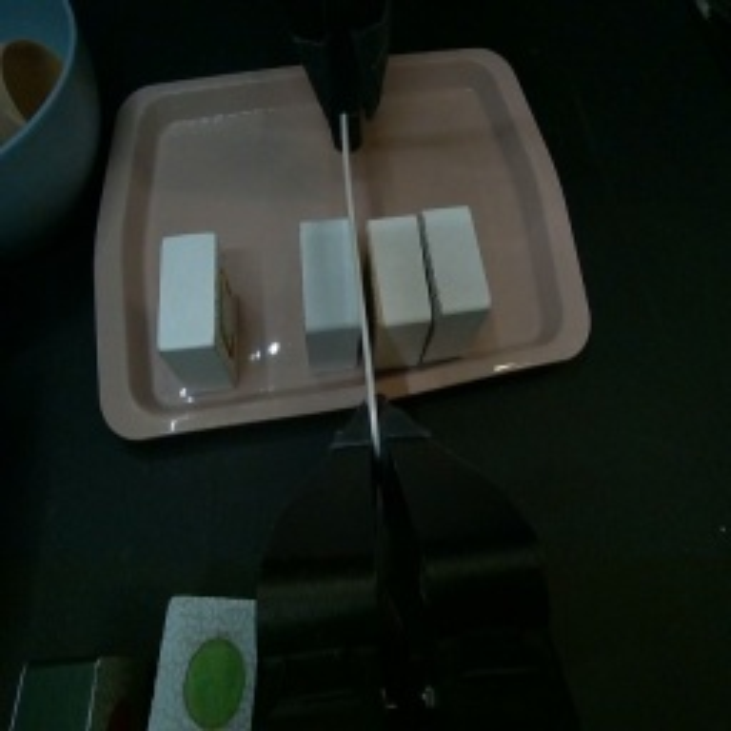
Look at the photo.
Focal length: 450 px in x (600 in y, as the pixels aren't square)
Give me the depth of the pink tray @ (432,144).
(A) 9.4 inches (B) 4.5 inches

(A)

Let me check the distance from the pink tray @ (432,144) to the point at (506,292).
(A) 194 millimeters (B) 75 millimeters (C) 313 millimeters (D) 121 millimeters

(B)

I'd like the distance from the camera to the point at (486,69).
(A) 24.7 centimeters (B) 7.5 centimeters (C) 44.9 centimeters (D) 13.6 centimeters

(A)

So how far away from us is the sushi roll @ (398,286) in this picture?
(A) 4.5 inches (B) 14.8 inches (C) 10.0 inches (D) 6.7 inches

(D)

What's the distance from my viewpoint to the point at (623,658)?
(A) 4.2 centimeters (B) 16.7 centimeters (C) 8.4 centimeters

(B)

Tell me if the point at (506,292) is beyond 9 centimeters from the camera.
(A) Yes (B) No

(A)

